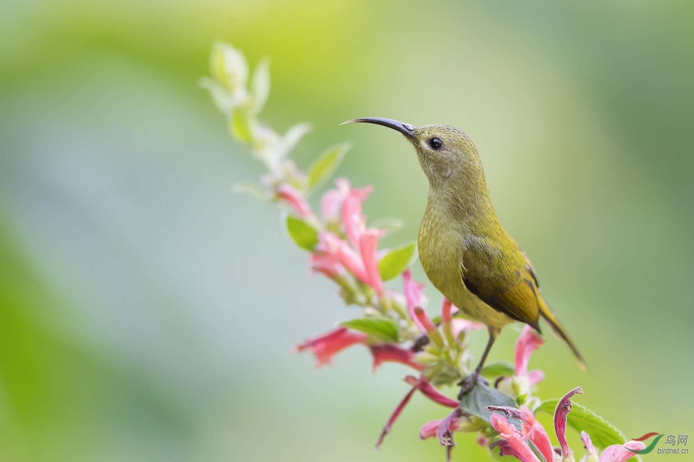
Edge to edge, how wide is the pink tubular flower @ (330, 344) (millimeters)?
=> 10mm
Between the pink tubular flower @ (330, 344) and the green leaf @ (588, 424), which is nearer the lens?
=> the green leaf
